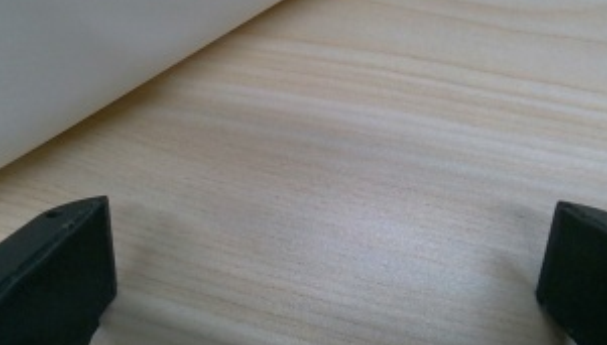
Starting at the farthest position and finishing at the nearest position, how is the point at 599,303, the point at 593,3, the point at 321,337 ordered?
the point at 593,3 → the point at 321,337 → the point at 599,303

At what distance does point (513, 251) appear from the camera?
0.114 m

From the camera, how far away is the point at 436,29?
14.4 cm

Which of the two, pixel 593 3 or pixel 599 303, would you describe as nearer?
pixel 599 303

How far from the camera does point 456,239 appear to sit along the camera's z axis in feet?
0.379

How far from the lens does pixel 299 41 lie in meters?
0.143

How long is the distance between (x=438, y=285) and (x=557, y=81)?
0.073 metres

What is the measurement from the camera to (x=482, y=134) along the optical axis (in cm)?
12.6

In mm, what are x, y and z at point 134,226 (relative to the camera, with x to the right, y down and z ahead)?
(-44, 14, 111)

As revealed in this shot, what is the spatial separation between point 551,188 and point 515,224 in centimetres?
1.5

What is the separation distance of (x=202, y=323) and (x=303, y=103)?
0.068 metres

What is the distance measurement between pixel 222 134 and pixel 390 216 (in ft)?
0.173

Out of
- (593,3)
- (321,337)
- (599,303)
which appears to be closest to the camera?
(599,303)

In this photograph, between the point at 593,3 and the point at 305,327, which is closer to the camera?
the point at 305,327

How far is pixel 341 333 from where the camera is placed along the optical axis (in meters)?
0.106

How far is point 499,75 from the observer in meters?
0.135

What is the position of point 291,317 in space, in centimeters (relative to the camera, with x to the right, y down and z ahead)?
(-0.3, 3.6, 10.7)

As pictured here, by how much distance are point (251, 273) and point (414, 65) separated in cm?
8.0

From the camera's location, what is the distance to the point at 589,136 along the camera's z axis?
0.125 metres

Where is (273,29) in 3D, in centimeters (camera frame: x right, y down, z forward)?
(-1.0, -4.7, 14.6)

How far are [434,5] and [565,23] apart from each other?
1.62 inches

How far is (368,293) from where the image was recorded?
0.360ft

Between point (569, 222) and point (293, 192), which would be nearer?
point (569, 222)
